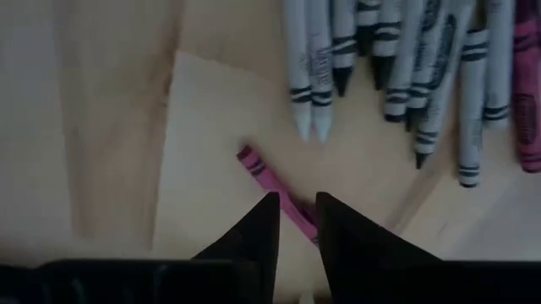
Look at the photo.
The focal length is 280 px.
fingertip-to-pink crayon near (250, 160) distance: 1.4 inches.
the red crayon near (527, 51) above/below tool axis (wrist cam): 2.2 inches up.
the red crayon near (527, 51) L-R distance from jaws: 3.5 inches right.
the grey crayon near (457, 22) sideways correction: 2.3 inches right.
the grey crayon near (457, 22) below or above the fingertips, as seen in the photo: Above.
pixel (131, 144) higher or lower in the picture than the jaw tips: Higher.
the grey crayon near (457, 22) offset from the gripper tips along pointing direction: 0.6 inches.
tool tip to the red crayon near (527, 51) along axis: 0.8 inches.
